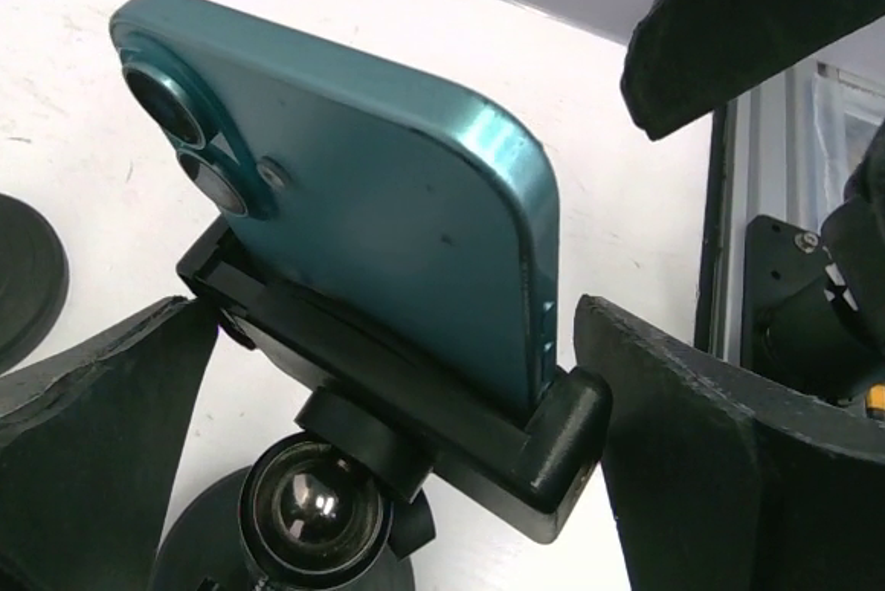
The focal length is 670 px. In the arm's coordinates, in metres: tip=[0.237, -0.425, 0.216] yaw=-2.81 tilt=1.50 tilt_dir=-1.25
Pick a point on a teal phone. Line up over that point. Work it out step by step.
Teal phone: at (348, 179)
Where the gripper would land: (315, 517)
Gap right in the image ≈ -0.015 m (as if seen from straight overhead; perspective puts the point's pixel right of the landing spot)
Gap up in the image ≈ -0.017 m (as if seen from straight overhead; perspective puts the point's pixel above the landing spot)
Image right, in the arm's axes = (cos(yaw), sin(yaw)) = (cos(-2.81), sin(-2.81)) = (-0.946, -0.326)
Image up, in the arm's axes = (-sin(yaw), cos(yaw)) = (0.326, -0.946)
Move = gap right × image right + gap up × image up = -0.015 × (-0.946, -0.326) + (-0.017) × (0.326, -0.946) = (0.009, 0.021) m
Target = tip + move = (0.237, -0.425) + (0.009, 0.021) = (0.246, -0.404) m
Distance to move = √(0.009² + 0.021²) = 0.023 m
Lined up before the move (within 0.02 m)? 0.023 ≥ 0.02, so no
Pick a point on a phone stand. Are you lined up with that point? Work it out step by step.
Phone stand: at (424, 416)
Where the gripper would land: (315, 517)
Gap right in the image ≈ 0.004 m
Gap up in the image ≈ -0.032 m (as if seen from straight overhead; perspective puts the point's pixel above the landing spot)
Image right, in the arm's axes = (cos(yaw), sin(yaw)) = (cos(-2.81), sin(-2.81)) = (-0.946, -0.326)
Image up, in the arm's axes = (-sin(yaw), cos(yaw)) = (0.326, -0.946)
Move = gap right × image right + gap up × image up = 0.004 × (-0.946, -0.326) + (-0.032) × (0.326, -0.946) = (-0.014, 0.029) m
Target = tip + move = (0.237, -0.425) + (-0.014, 0.029) = (0.223, -0.396) m
Distance to move = √((-0.014)² + 0.029²) = 0.032 m
Lined up (within 0.02 m)? 0.032 ≥ 0.02, so no
